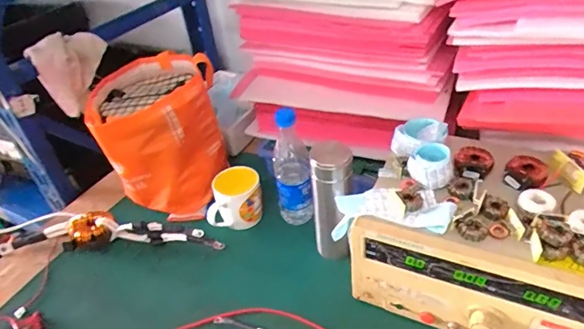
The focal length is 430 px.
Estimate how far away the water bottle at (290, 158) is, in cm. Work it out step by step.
Edge pixels: (284, 106), (298, 225)
Physical size ≈ 21.3 cm
Apparent size = √((298 − 284)² + (225 − 106)²) = 120 px
Distance = focal length × physical size / apparent size = 430 × 21.3 / 120 = 76.3 cm
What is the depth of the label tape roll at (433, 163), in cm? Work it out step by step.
Edge pixels: (430, 142), (431, 189)
Physical size ≈ 6.5 cm
Apparent size = √((431 − 430)² + (189 − 142)²) = 47 px
Distance = focal length × physical size / apparent size = 430 × 6.5 / 47 = 59.5 cm
